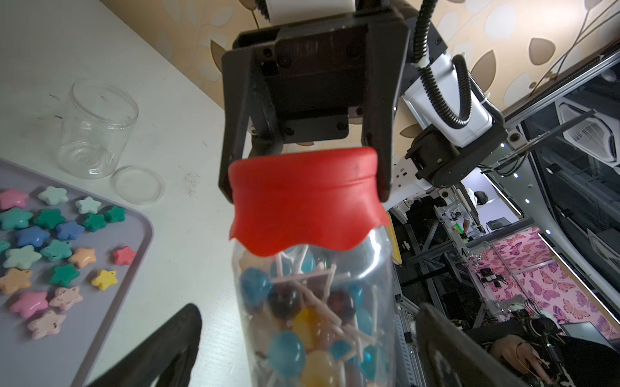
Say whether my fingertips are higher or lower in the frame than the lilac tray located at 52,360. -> In the frame, the fingertips appear higher than the lilac tray located at 52,360.
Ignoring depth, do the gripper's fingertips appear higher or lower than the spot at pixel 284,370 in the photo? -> In the photo, the gripper's fingertips appear higher than the spot at pixel 284,370.
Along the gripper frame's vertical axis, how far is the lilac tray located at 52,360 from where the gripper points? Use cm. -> It's 14.7 cm down in the gripper's frame.
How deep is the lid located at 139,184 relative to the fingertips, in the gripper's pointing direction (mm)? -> Something like 262 mm.
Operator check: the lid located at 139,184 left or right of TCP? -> Left, that's it.
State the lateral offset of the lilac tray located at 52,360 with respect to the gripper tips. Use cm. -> About 25.3 cm to the left, I think.
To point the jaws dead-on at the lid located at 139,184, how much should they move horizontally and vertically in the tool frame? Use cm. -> Move the gripper 28.1 cm to the left and 6.2 cm down.
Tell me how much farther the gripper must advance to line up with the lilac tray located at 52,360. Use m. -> Looks like 0.058 m.
